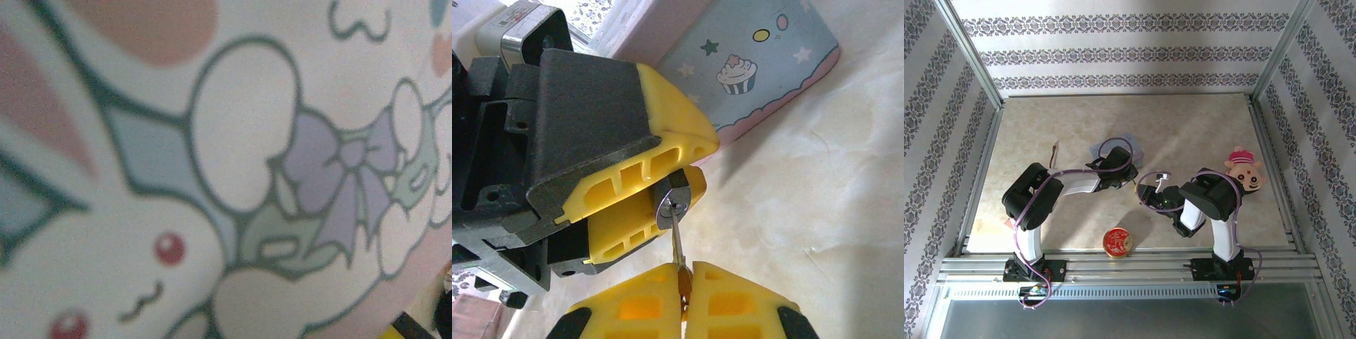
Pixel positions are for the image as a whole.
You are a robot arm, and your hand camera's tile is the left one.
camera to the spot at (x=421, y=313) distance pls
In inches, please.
about 12.0 inches

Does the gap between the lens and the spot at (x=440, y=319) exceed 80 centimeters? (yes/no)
no

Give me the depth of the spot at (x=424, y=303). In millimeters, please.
about 307 millimeters

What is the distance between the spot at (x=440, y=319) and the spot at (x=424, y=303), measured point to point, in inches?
about 1.8 inches

